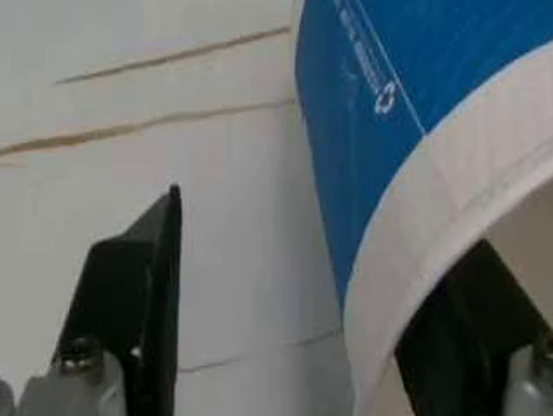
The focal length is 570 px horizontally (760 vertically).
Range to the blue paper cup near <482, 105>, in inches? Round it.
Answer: 4 inches.
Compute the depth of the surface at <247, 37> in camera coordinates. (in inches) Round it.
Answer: 9 inches.
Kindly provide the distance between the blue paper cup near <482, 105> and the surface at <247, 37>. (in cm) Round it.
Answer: 16 centimetres.
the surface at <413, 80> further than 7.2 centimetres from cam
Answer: Yes.
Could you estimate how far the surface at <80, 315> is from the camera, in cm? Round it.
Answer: 10 centimetres.
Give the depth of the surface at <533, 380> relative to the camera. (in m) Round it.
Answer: 0.09 metres.
